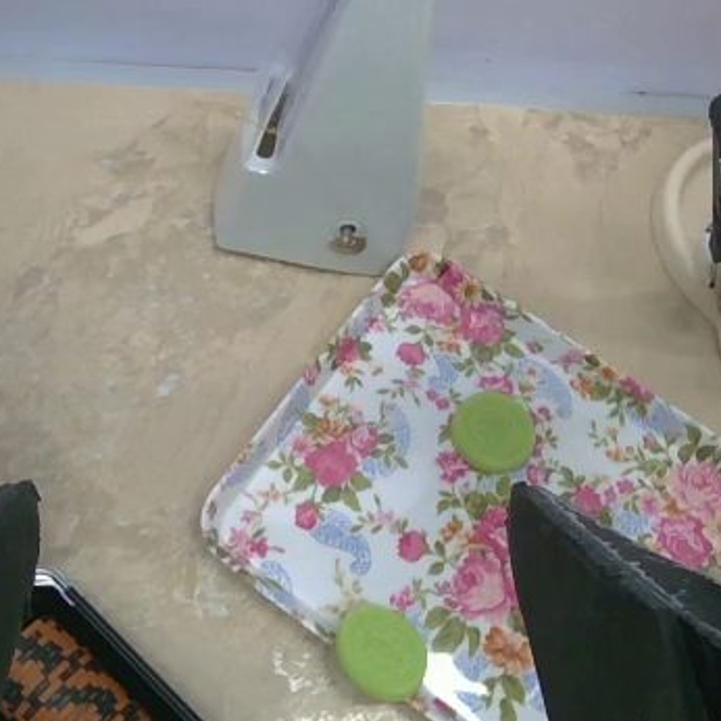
* **the green disc located at (382, 653) distance from fingertips (metres):** 0.242
* **the floral tray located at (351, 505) distance from fingertips (metres):** 0.265
